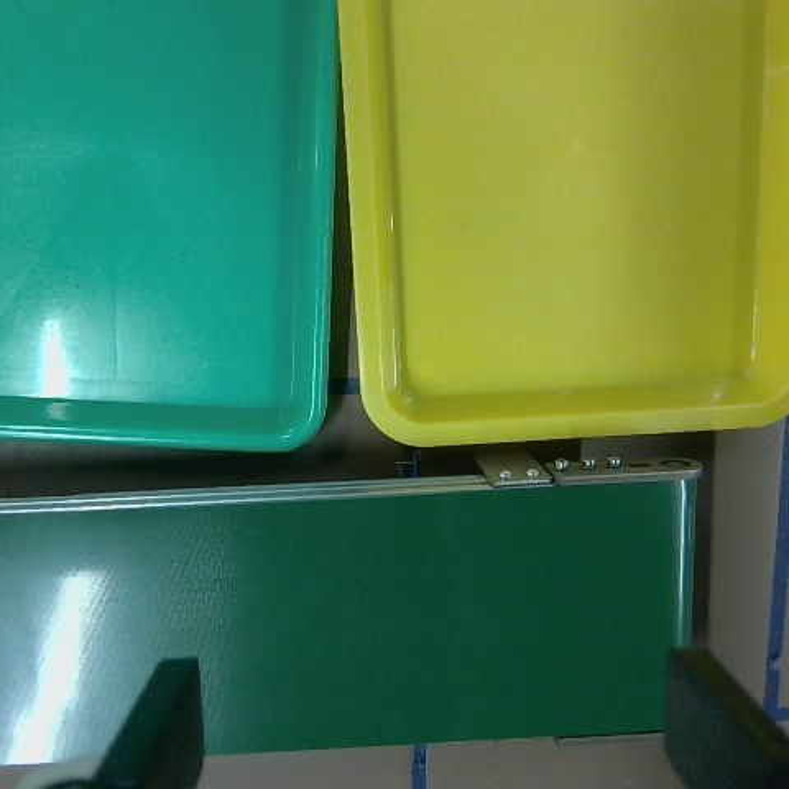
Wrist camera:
<question>What would it take, sideways and vertically, for the arm to point at the green tray at (102,179)? Reply in plain English.</question>
<answer>Move 166 millimetres left and 149 millimetres up to align with the green tray at (102,179).</answer>
<question>If we only count the gripper's forward direction, how far is the green tray at (102,179) from the fingertips? Reply in plain English.</question>
<answer>Something like 294 millimetres.</answer>
